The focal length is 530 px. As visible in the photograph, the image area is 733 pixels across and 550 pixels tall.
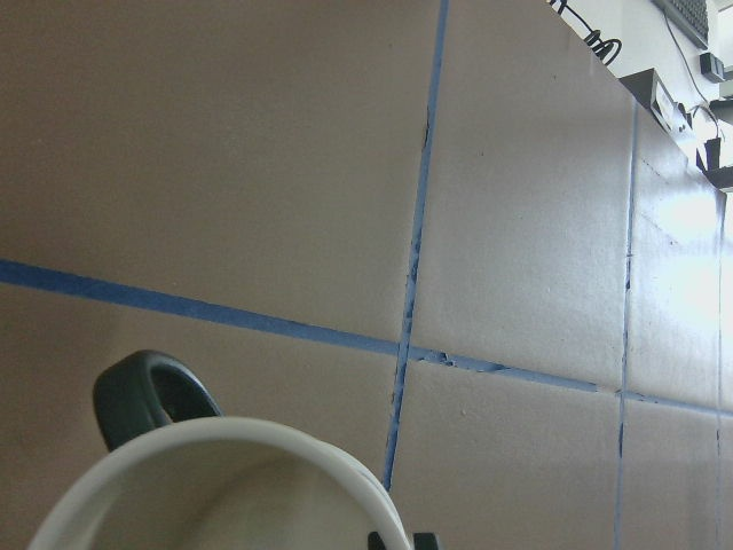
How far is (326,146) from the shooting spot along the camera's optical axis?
0.35 meters

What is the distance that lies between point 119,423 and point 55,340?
0.13 meters

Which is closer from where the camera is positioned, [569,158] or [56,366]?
[56,366]

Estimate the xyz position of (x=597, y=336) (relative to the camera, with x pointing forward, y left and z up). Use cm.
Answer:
(59.4, -25.8, -6.6)

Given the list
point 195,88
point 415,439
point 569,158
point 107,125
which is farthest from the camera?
point 569,158

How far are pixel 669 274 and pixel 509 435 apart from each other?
0.42m

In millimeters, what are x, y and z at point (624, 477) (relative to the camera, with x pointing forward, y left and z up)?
(630, -307, -238)

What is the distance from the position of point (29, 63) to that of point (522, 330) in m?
0.42

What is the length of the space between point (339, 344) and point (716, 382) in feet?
2.56

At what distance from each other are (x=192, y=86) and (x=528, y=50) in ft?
1.18

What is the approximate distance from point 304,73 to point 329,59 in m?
0.03

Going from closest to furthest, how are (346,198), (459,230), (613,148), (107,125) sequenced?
(107,125)
(346,198)
(459,230)
(613,148)

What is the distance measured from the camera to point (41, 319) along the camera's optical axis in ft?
0.80

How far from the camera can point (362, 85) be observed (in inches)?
14.84

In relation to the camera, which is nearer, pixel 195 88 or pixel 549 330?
pixel 195 88

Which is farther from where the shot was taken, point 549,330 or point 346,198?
point 549,330

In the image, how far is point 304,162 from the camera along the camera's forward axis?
0.34 metres

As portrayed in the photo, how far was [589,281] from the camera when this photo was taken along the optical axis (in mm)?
586

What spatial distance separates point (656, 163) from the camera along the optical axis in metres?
0.72

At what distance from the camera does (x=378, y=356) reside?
0.38 meters

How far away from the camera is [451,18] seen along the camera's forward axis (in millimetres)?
445

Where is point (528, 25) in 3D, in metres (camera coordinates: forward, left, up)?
(0.520, -0.159, 0.246)

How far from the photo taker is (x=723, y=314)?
0.89 meters
